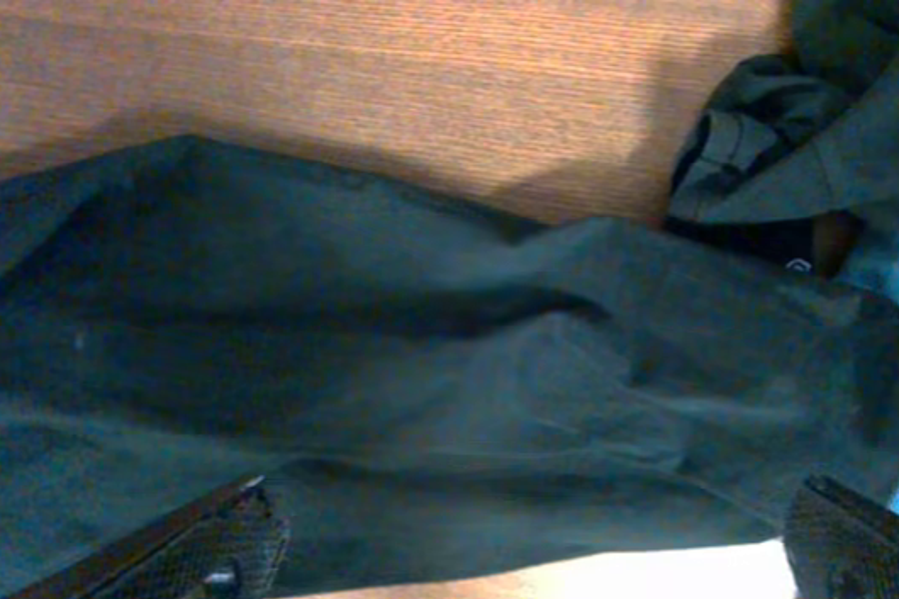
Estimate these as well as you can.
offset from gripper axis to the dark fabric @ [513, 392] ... 0.013 m to the left; 0.107 m down.
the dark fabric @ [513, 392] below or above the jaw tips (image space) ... Above.
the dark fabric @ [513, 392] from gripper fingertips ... 0.224 m.
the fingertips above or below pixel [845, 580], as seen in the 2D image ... Above.
